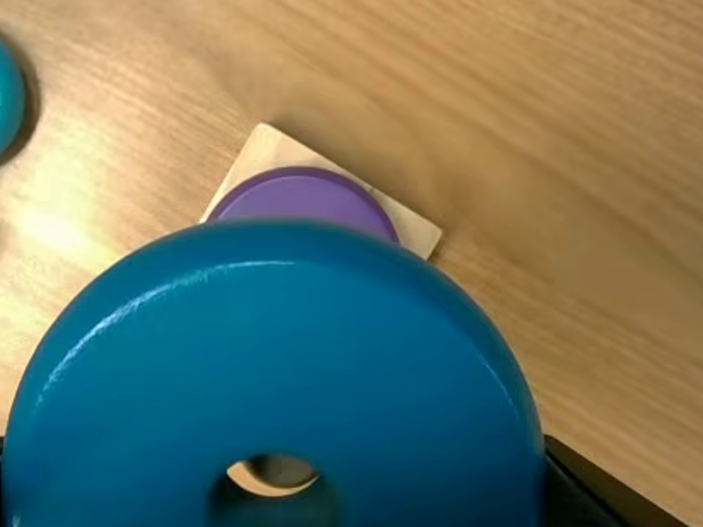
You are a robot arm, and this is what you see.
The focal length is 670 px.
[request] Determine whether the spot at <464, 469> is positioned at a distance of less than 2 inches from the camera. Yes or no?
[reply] No.
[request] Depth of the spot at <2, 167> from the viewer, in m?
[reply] 0.262 metres.
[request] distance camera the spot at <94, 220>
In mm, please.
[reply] 269 millimetres.
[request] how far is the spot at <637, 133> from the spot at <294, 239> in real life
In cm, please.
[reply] 24.9 centimetres.
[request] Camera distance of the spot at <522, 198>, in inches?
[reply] 11.2 inches.
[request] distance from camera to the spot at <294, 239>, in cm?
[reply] 7.3 centimetres.
